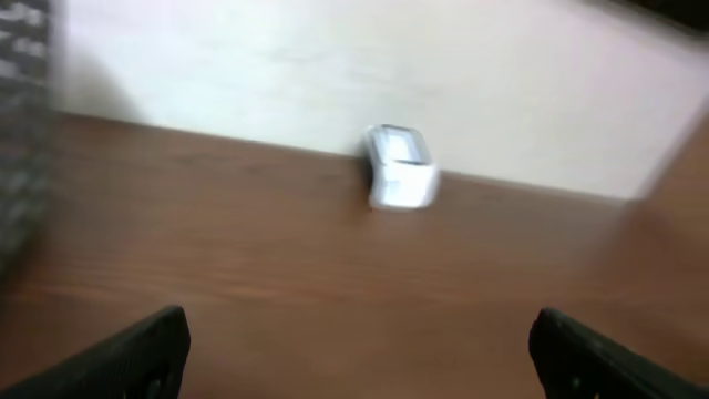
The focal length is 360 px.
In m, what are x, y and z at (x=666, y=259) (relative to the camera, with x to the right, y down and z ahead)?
(0.599, 0.116, 0.688)

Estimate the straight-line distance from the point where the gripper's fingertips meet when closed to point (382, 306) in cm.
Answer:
27.5

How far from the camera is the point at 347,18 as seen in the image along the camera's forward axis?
0.52 meters

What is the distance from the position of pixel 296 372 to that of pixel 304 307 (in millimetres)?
65

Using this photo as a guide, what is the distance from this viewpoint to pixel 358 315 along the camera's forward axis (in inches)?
13.37

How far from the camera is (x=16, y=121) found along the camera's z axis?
0.708 ft

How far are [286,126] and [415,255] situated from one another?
0.990ft

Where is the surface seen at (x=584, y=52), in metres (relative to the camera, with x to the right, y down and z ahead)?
(0.422, -0.273, 0.660)

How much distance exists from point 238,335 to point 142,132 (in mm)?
367

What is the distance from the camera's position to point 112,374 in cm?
6.9

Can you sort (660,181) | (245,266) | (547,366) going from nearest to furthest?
(547,366) < (245,266) < (660,181)

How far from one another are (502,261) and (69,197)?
20.48 inches

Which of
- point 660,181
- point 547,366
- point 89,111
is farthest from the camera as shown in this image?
point 660,181

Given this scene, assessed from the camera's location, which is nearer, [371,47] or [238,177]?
[238,177]

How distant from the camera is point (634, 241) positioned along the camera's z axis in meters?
0.72

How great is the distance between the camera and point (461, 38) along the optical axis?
0.58 meters

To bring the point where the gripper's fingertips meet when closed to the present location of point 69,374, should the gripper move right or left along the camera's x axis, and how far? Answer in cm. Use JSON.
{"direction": "left", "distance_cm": 4.8}

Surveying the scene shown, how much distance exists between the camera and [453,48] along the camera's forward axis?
1.930ft

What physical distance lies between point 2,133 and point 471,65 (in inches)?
23.76

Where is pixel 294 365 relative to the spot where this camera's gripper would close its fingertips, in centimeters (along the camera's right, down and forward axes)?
(-4.7, 9.3, 18.1)

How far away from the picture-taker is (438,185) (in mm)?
665

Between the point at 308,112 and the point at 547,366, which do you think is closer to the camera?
the point at 547,366

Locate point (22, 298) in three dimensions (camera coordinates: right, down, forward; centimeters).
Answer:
(-24.1, 7.1, 25.7)

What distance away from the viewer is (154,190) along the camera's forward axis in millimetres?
406

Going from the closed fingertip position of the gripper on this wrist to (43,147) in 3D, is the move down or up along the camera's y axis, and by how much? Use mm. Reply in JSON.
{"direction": "up", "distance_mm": 72}

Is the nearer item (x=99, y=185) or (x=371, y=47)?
(x=99, y=185)

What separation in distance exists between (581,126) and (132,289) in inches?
33.03
